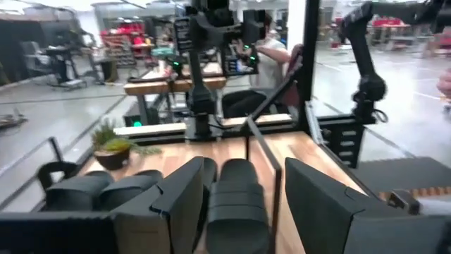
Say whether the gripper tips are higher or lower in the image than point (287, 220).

higher

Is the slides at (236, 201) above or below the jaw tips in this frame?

below

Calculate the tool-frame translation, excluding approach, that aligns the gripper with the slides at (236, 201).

right 4 mm; down 175 mm

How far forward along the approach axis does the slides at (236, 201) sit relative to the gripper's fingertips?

204 mm

